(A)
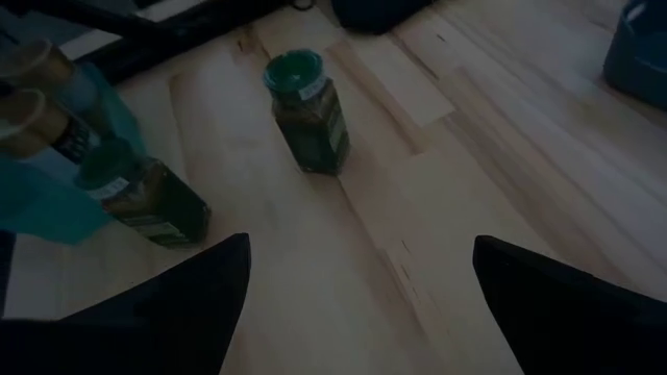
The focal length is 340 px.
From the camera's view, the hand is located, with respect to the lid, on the right.
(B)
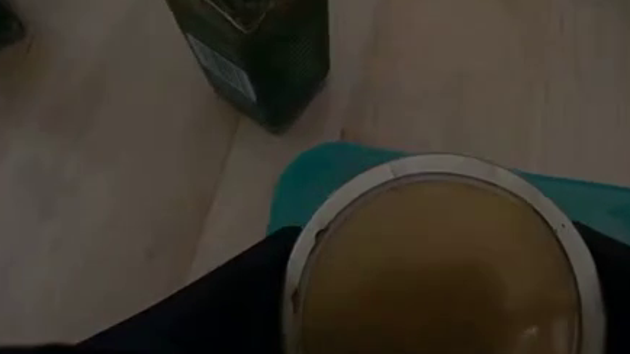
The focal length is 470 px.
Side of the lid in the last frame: right.
